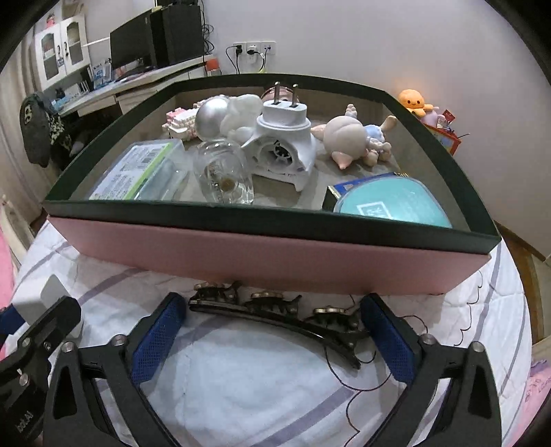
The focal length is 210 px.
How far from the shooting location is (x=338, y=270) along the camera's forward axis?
8.7 centimetres

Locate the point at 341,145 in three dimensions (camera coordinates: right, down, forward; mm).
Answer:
(55, -71, 150)

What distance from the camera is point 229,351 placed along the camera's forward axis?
9.1 cm

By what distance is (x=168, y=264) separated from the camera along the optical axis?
4.01 inches

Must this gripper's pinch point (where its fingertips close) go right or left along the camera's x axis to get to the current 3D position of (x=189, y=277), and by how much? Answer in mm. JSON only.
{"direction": "left", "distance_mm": 47}

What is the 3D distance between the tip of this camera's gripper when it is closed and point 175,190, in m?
0.098

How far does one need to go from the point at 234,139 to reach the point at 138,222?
112mm

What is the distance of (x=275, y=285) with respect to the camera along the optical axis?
10.4 centimetres

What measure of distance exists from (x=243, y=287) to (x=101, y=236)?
0.086m

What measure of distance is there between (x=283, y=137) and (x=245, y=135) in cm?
4.6

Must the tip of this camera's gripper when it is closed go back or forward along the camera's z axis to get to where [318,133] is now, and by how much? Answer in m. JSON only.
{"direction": "forward", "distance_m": 0.031}

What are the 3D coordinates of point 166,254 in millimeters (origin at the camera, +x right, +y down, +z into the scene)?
(-51, 9, 94)

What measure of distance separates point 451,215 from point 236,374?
0.517 feet

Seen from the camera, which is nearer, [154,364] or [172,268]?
[154,364]

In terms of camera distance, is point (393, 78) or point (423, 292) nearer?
point (423, 292)

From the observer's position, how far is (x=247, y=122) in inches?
6.04

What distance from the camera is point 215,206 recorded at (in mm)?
67

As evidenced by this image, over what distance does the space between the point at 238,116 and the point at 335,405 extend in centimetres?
20.1

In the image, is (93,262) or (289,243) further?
(93,262)

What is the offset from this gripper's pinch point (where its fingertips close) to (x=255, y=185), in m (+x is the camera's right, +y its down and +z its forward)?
(-0.013, -0.074, 0.025)

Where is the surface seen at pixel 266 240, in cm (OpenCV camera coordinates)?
(-0.2, 0.2, 7.5)

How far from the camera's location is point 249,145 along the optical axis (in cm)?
13.7

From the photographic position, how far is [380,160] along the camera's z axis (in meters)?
0.179

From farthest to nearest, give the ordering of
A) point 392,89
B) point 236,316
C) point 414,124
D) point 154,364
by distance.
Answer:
point 392,89
point 414,124
point 236,316
point 154,364

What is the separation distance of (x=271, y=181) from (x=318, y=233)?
0.317 feet

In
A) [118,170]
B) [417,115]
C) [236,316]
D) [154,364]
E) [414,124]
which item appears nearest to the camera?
[154,364]

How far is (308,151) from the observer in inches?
5.30
